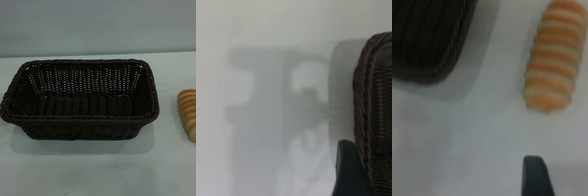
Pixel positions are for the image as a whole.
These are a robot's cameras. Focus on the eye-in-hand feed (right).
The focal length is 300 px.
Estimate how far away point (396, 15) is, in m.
0.47
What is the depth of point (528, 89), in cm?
37.6
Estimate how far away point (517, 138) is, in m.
0.40
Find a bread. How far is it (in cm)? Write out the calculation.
Location: (557, 55)
Edges: (531, 49), (581, 62)
Apparent span = √((581 − 531)² + (62 − 49)²) = 52 px
True span ≈ 6.3 cm
Depth = focal length × true span / apparent span = 300 × 6.3 / 52 = 36.3 cm
